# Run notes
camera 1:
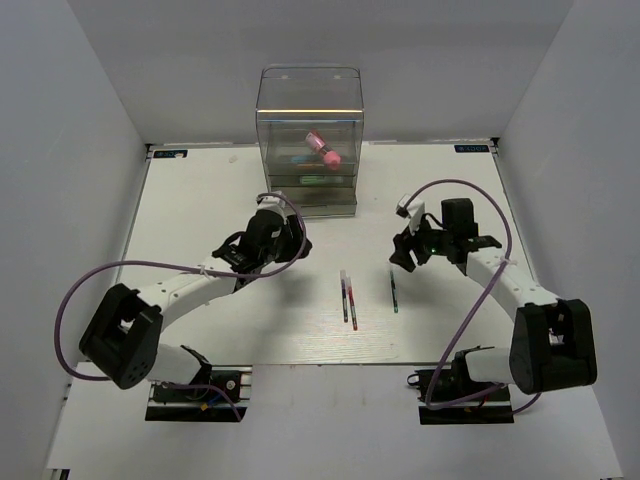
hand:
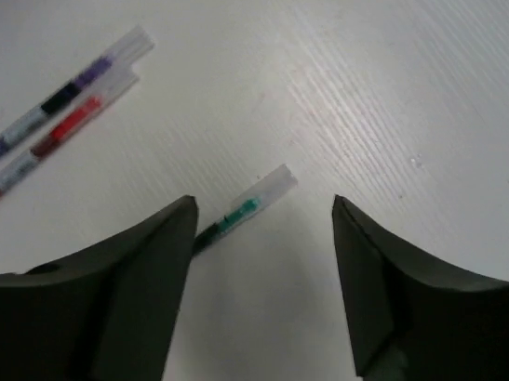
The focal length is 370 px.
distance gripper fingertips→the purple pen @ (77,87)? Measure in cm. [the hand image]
Looks like 16.2 cm.

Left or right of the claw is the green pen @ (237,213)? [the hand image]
My answer: left.

